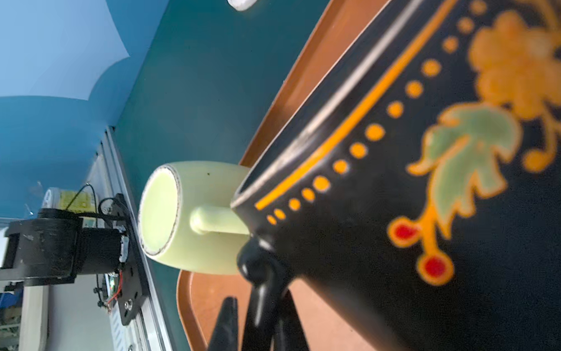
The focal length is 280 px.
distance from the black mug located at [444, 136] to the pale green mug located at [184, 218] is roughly 14 centimetres
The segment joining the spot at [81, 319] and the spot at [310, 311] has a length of 49 centimetres.
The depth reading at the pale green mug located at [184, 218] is 16 centimetres.
